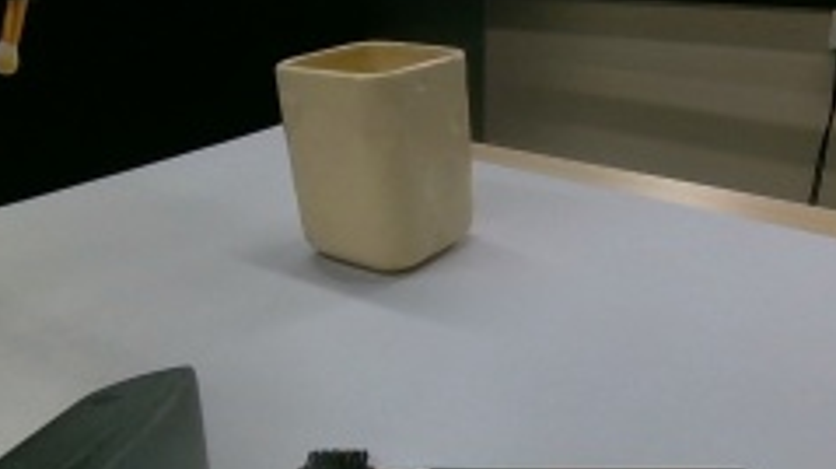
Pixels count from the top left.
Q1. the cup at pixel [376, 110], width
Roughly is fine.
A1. About 4in, judging by the image.

